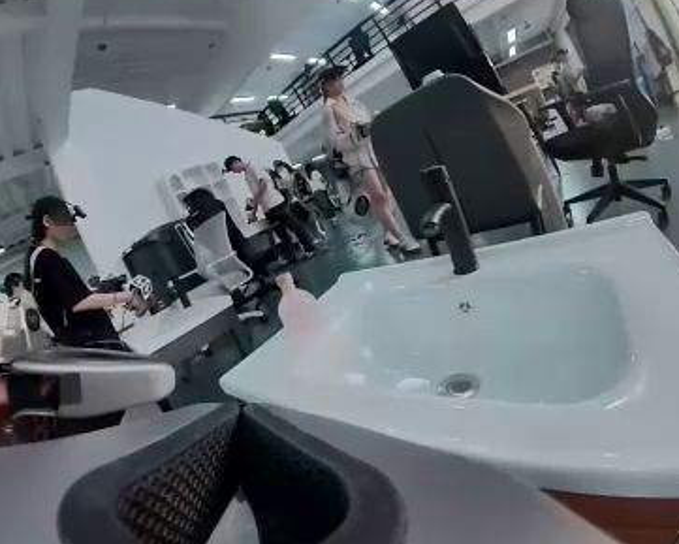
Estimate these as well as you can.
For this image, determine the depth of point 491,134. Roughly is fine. Around 67 centimeters.
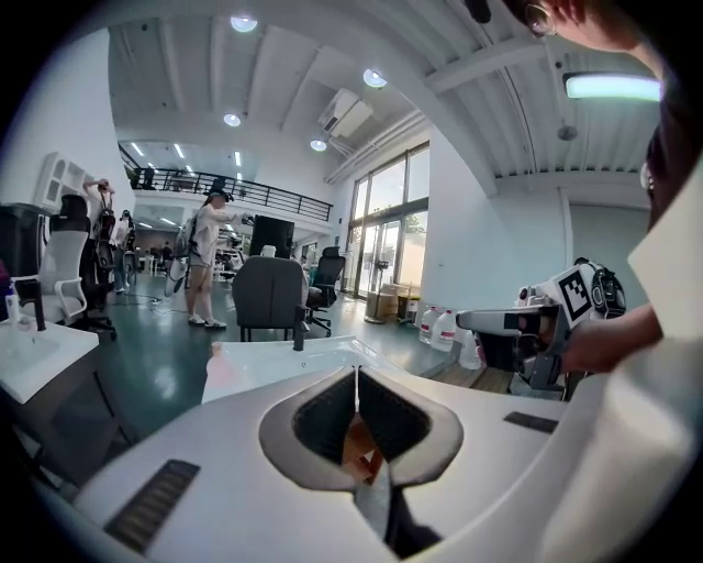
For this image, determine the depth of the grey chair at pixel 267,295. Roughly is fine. Around 86 centimeters.
